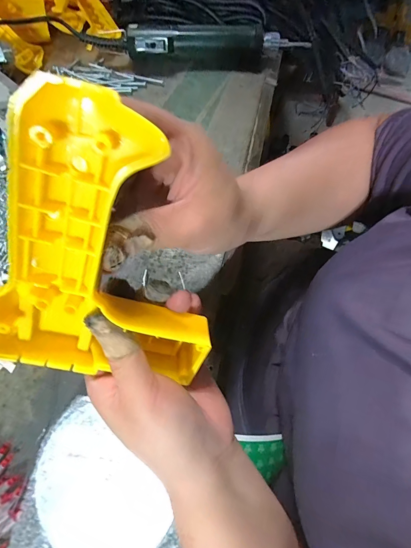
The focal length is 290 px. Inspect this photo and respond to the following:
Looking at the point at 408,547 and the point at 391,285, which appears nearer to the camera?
the point at 408,547

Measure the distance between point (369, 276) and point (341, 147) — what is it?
154mm

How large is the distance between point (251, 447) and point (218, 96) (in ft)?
1.352

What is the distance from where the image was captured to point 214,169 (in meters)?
0.153

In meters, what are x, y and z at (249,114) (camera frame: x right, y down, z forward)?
(0.058, -0.215, 0.380)

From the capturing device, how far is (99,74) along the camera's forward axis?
1.244 ft

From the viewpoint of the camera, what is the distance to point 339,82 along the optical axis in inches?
20.52

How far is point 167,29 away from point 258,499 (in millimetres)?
509

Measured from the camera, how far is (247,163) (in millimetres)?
358

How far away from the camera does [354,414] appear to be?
18.3 cm

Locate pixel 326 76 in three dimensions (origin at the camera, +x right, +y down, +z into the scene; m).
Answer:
(0.215, -0.353, 0.507)

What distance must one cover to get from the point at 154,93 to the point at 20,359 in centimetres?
37.3

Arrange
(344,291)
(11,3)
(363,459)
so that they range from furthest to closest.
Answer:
(11,3) > (344,291) > (363,459)

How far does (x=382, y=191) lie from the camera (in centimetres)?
26.3

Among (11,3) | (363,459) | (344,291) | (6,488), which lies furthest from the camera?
(11,3)

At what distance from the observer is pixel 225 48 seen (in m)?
0.381

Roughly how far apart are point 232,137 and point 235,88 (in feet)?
0.264

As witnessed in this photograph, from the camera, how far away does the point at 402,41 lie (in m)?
1.408

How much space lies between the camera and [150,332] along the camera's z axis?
15.9 centimetres

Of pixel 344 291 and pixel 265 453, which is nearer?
pixel 344 291

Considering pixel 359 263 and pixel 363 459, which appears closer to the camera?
pixel 363 459

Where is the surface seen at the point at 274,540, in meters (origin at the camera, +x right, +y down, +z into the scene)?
(0.043, 0.166, 0.187)

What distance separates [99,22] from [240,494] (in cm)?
57.2
